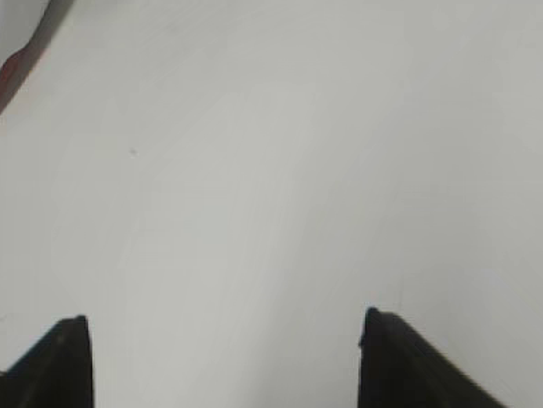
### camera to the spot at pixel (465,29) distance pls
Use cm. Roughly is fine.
45 cm

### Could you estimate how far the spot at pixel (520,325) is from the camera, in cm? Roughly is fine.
34 cm

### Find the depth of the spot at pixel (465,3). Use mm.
458 mm

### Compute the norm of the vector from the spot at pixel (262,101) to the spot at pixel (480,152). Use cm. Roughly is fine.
13 cm

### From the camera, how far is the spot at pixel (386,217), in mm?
377 mm

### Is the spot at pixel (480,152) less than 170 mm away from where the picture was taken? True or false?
false

